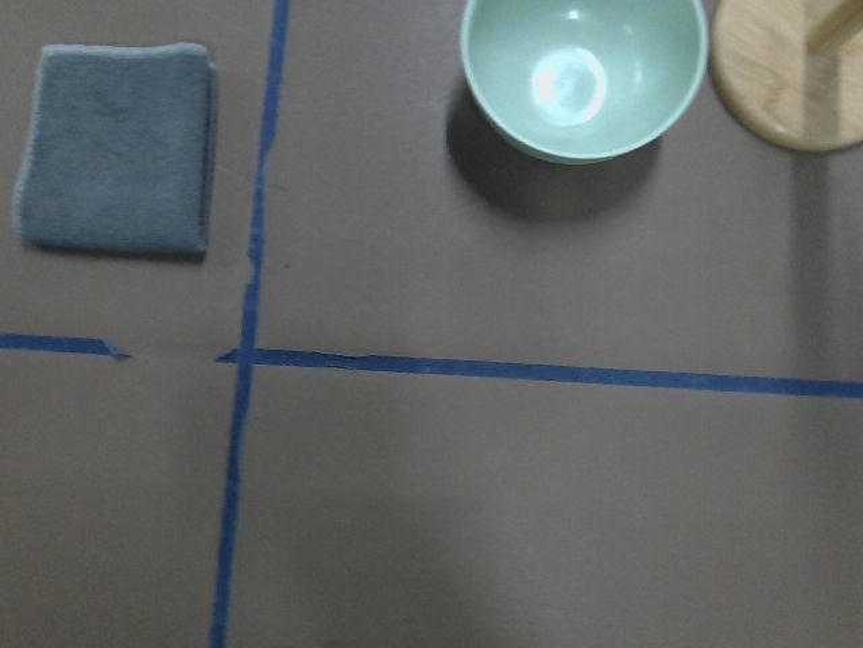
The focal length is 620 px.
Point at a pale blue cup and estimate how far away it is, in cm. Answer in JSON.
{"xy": [580, 80], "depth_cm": 39.3}
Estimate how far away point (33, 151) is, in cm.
38.9
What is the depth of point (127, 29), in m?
0.405
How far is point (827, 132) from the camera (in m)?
0.387
